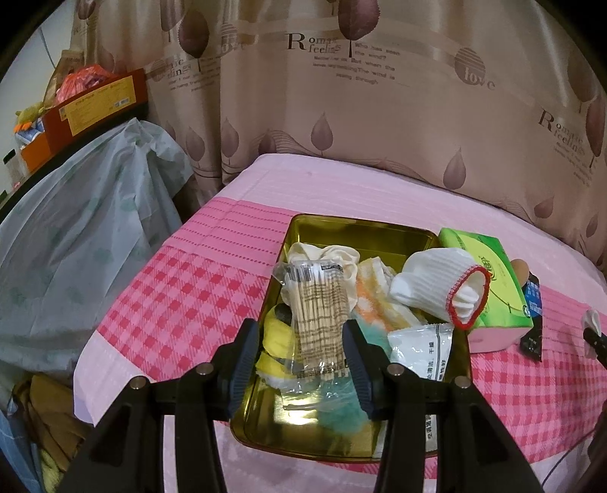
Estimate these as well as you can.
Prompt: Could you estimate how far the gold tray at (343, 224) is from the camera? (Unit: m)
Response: Approximately 0.265 m.

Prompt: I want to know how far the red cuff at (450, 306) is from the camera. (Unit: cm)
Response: Approximately 13.6 cm.

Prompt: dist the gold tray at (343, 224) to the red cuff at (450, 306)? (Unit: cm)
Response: Approximately 15.9 cm.

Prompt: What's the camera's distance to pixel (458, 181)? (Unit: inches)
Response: Approximately 15.1 in.

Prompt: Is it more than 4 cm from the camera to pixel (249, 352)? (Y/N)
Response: Y.

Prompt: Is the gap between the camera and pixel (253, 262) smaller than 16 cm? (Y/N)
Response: N.

